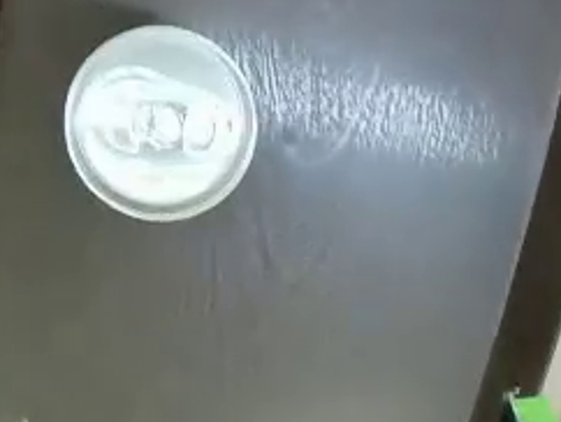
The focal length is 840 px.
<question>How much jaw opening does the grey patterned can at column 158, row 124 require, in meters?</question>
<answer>0.052 meters</answer>
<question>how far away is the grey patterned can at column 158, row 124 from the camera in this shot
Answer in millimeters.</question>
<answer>226 millimeters</answer>
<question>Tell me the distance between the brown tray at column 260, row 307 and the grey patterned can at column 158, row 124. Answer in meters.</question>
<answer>0.162 meters</answer>
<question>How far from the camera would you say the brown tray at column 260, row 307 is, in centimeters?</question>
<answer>36.9 centimeters</answer>
